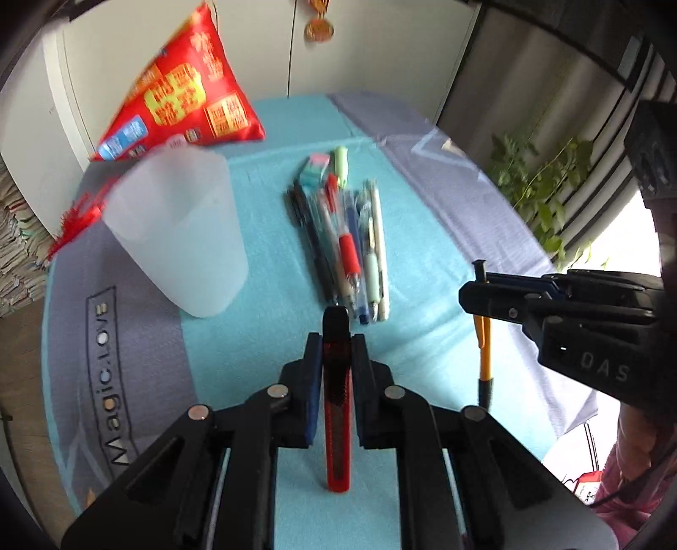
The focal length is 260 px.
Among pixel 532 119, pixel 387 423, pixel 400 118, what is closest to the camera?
pixel 387 423

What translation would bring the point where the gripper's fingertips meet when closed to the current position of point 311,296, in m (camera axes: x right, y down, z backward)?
(-0.021, -0.020, -0.059)

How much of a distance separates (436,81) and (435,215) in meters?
0.68

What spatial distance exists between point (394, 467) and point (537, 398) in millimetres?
149

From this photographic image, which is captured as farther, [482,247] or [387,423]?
[482,247]

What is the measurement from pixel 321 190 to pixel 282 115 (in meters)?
0.18

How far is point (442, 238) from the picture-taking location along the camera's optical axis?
0.784ft

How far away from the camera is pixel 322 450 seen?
0.14 metres

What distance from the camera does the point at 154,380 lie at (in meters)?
0.14

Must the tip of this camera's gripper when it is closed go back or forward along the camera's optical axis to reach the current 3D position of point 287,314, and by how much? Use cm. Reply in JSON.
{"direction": "forward", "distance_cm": 4.9}

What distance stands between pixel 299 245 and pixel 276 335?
7.8cm

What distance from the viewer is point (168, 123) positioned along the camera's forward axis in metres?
0.19

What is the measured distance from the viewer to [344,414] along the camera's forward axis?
0.11m

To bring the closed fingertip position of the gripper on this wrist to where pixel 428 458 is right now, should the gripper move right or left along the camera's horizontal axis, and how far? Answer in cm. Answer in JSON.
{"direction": "right", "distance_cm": 2.2}

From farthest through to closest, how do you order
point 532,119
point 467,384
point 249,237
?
point 532,119 > point 249,237 > point 467,384

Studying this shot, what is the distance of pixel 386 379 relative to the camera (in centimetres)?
9.0

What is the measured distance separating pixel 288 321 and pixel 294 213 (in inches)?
3.99

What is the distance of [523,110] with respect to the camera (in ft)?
1.60

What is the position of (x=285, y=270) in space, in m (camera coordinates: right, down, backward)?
(-0.042, -0.004, -0.197)

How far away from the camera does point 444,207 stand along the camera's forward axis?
263mm

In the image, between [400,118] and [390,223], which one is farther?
[400,118]

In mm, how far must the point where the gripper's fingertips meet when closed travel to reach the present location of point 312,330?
49

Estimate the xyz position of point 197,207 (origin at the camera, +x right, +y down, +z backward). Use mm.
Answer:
(-61, -30, -97)

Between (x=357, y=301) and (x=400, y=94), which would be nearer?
(x=357, y=301)

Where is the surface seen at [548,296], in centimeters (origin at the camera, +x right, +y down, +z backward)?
(10.1, 1.0, -9.6)

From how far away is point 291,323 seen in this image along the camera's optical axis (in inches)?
6.94

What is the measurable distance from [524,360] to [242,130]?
0.38 meters
